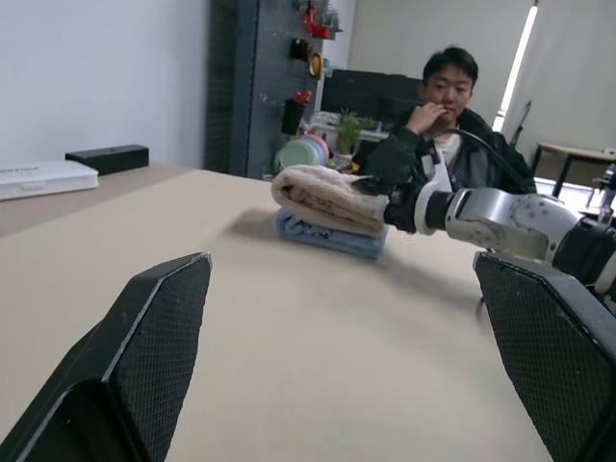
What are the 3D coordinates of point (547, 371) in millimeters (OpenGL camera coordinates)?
(46, -27, -71)

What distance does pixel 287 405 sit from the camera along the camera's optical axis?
232 mm

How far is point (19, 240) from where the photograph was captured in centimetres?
40.7

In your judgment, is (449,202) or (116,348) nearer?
(116,348)

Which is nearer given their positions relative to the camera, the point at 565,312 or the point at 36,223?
the point at 565,312

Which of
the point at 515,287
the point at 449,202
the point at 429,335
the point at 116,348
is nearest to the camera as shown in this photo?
the point at 116,348

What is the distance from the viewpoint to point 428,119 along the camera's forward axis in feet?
3.899

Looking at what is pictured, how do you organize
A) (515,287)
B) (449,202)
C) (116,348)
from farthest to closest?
1. (449,202)
2. (515,287)
3. (116,348)

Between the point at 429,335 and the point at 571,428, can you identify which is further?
the point at 429,335

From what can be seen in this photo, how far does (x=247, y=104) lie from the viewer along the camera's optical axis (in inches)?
44.13

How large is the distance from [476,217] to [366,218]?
13.1 centimetres

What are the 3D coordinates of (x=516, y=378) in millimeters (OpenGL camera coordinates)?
(45, -32, -82)

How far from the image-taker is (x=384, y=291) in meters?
0.408

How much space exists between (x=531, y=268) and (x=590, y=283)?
1.067 ft

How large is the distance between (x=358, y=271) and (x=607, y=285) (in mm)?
235

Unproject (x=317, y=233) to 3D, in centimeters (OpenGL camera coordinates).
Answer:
(1.3, -0.2, -50.6)

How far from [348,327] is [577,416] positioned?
0.882 feet

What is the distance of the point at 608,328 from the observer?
0.203ft

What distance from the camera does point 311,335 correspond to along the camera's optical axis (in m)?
0.307

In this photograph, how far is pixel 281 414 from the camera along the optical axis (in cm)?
22.5

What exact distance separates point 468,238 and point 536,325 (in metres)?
0.372

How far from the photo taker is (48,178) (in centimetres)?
54.1

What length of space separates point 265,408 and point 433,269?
0.320m
